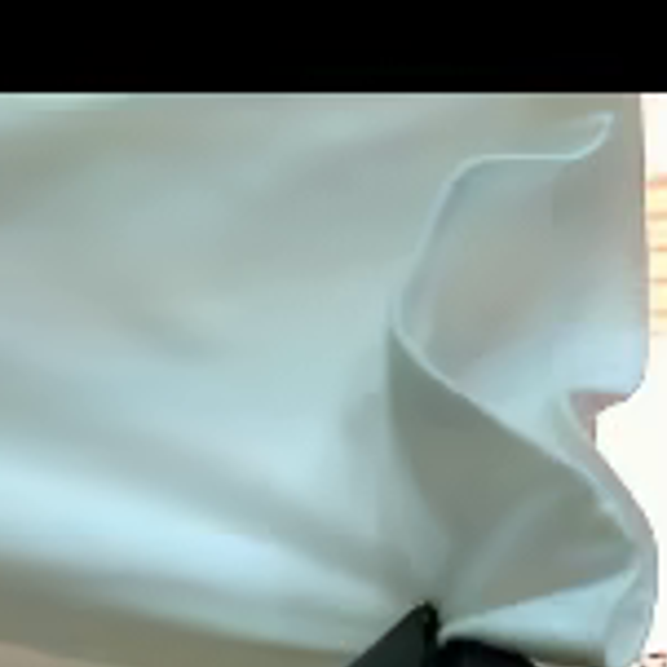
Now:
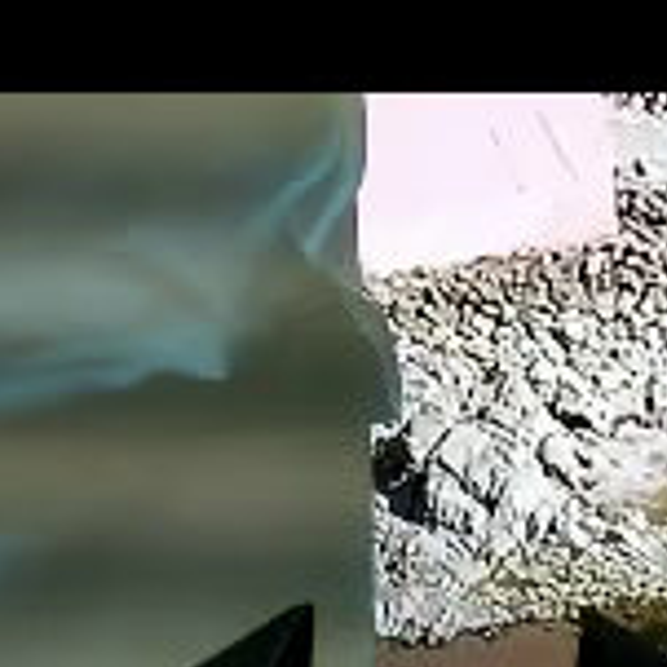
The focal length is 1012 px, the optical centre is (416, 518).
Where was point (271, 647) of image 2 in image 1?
on the gripper
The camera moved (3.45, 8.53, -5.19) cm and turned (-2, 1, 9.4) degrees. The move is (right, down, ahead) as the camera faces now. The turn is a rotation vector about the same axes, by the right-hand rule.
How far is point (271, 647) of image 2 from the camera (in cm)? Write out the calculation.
In image 1: it moves with the camera, so can't triangulate
Depth by eye: about 14.6 cm
